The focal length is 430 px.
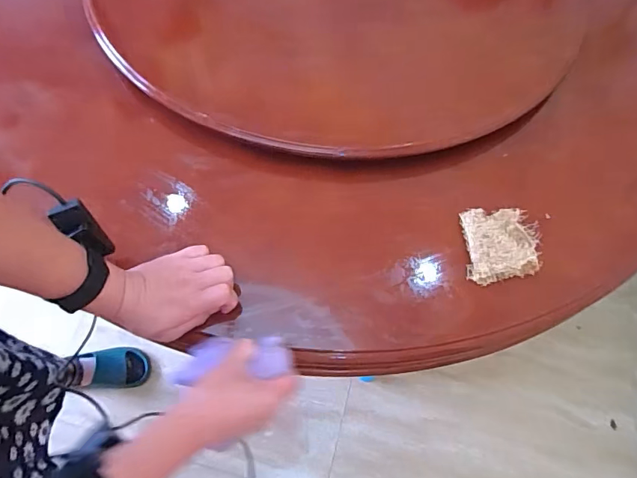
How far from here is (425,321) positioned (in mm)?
487

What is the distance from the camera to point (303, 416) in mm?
1175

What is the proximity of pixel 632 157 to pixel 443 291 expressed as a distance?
365 mm

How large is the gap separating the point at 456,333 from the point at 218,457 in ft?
2.98

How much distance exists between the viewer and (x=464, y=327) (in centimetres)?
48.4

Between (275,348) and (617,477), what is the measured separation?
1.21m

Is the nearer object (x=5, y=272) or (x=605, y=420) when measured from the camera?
(x=5, y=272)

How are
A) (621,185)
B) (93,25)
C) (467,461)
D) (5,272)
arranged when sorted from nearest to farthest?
(5,272), (621,185), (93,25), (467,461)

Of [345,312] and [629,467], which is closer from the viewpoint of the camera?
[345,312]

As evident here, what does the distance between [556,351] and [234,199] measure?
1.12 metres

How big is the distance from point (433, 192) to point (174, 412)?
0.41 meters

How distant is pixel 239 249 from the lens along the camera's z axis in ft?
1.76

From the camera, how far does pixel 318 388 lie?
3.911 ft

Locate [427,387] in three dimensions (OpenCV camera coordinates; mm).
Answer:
(306, 419, 1194)

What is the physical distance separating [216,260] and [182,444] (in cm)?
19.0

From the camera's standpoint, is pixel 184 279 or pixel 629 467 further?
pixel 629 467

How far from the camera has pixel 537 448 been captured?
1.14 meters

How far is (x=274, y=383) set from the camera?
42.7 cm

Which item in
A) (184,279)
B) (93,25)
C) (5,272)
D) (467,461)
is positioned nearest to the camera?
(5,272)

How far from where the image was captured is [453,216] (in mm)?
554

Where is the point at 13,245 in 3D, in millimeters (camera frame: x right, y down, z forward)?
(-246, 5, 348)

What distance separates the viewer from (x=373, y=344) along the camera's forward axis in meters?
0.48

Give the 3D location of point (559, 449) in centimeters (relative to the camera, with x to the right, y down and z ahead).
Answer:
(65.6, 57.3, 114.6)
